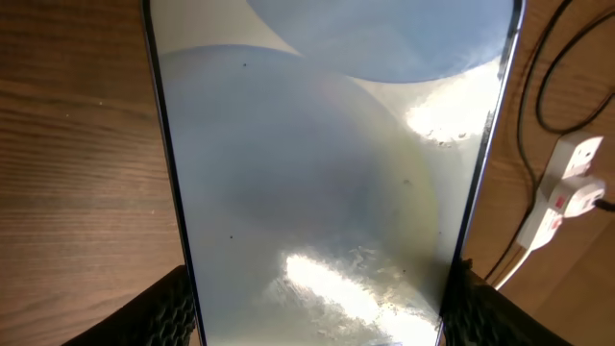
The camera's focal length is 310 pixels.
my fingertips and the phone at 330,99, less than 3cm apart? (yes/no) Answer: no
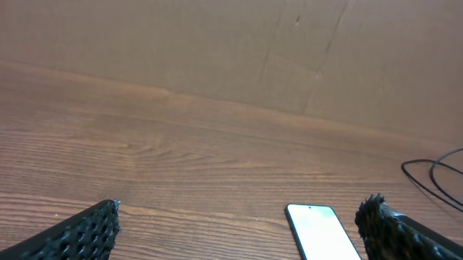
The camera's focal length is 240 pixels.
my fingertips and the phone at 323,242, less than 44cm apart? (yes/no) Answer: yes
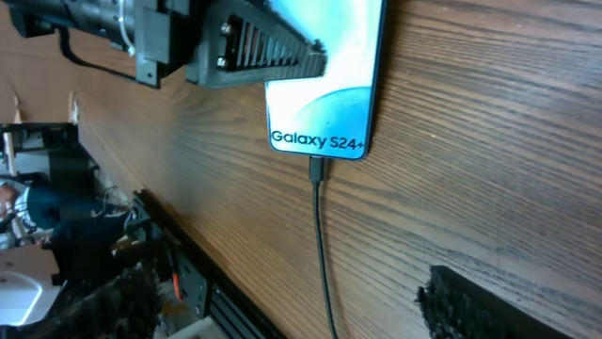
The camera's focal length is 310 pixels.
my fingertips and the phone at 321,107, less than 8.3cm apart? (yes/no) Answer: no
